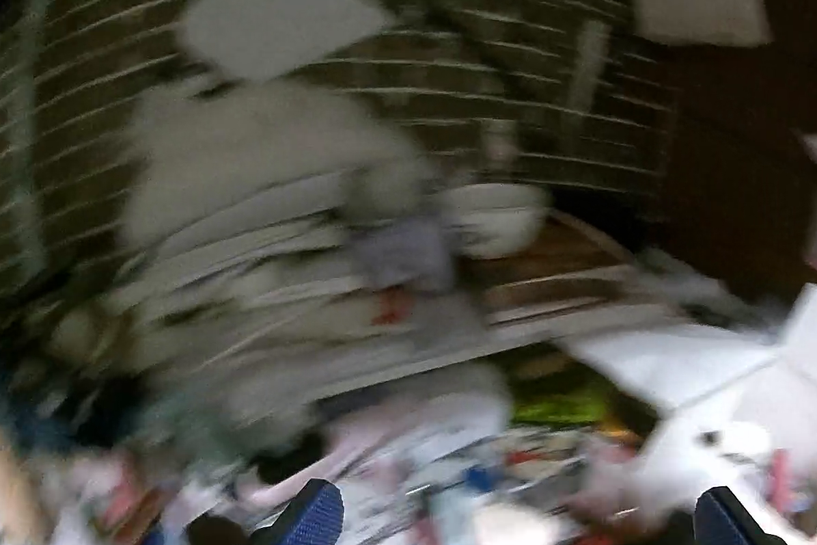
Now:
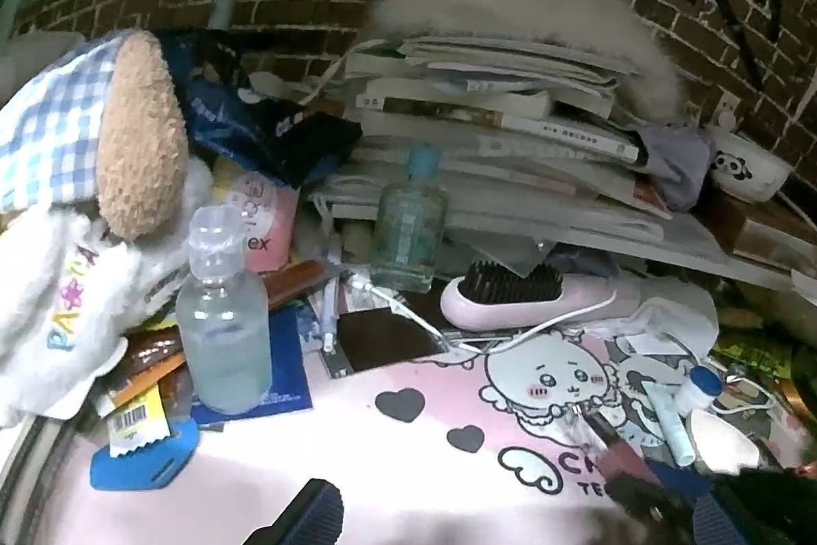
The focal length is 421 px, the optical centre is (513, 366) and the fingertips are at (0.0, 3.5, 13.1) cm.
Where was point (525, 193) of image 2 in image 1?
[278, 368]
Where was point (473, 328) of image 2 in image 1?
[275, 505]
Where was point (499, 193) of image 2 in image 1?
[257, 379]
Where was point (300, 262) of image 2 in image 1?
[143, 495]
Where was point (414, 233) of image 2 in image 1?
[210, 441]
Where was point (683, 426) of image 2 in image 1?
[468, 529]
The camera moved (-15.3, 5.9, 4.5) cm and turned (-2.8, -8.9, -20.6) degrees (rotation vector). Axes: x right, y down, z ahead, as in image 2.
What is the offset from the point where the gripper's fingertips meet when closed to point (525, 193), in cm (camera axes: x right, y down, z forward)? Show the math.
Match in image 1: (278, 368)
Lens distortion: too large to triangulate
Depth by eye ≈ 31.9 cm
Right of the camera ≈ 1.0 cm
Down from the camera ≈ -13.9 cm
From the fingertips = (right, down, depth) - fingertips = (1.0, -13.9, 31.9) - (0.0, 3.5, 13.1) = (1.0, -17.4, 18.8) cm
Between the fingers? no
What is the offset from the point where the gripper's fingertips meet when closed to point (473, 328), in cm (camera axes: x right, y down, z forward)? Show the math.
Match in image 1: (275, 505)
Lens distortion: too large to triangulate
Depth by eye ≈ 29.4 cm
Right of the camera = (x - centre x) * depth / focal length = (473 - 513) * 29.4 / 421 = -2.8 cm
Down from the camera = (y - centre y) * depth / focal length = (328 - 366) * 29.4 / 421 = -2.7 cm
From the fingertips = (right, down, depth) - fingertips = (-2.8, -2.7, 29.4) - (0.0, 3.5, 13.1) = (-2.8, -6.2, 16.3) cm
Between the fingers? no
